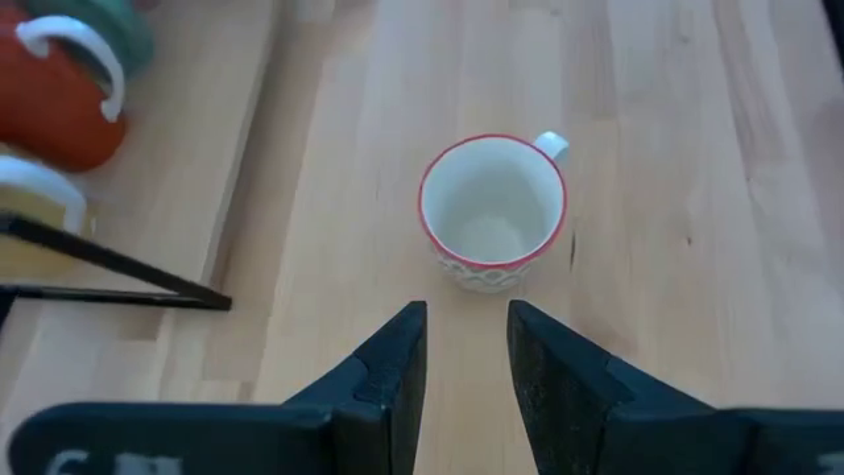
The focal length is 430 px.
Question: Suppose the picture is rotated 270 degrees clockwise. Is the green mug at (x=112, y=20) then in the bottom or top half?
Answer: bottom

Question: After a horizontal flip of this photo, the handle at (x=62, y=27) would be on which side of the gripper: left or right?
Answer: right

